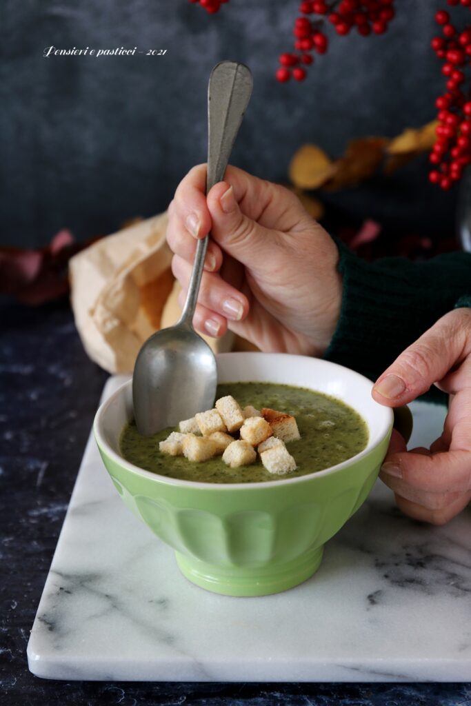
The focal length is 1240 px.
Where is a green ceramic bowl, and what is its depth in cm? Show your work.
Position in the image: (253, 511)
Edge pixels: (151, 529), (390, 431)
Size in the image = √((390 − 151)² + (529 − 431)²) = 258 px
Physical size ≈ 11.8 cm
Distance from the camera = focal length × physical size ÷ size in the image = 1240 × 11.8 ÷ 258 = 56.7 cm
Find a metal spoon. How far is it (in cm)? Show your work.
Position in the image: (181, 347)
Edge pixels: (161, 429), (237, 64)
Size in the image = √((237 − 161)² + (429 − 64)²) = 373 px
Physical size ≈ 19.5 cm
Distance from the camera = focal length × physical size ÷ size in the image = 1240 × 19.5 ÷ 373 = 64.8 cm
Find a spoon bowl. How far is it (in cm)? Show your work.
Position in the image: (174, 378)
Edge pixels: (151, 434), (190, 326)
Size in the image = √((190 − 151)² + (434 − 326)²) = 115 px
Physical size ≈ 6.0 cm
Distance from the camera = focal length × physical size ÷ size in the image = 1240 × 6.0 ÷ 115 = 64.7 cm
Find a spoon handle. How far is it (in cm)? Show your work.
Position in the image: (218, 148)
Edge pixels: (187, 324), (234, 61)
Size in the image = √((234 − 187)² + (324 − 61)²) = 267 px
Physical size ≈ 14.2 cm
Distance from the camera = focal length × physical size ÷ size in the image = 1240 × 14.2 ÷ 267 = 65.9 cm
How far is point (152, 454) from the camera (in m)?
0.60
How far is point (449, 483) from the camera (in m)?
0.61
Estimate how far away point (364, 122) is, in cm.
102.4
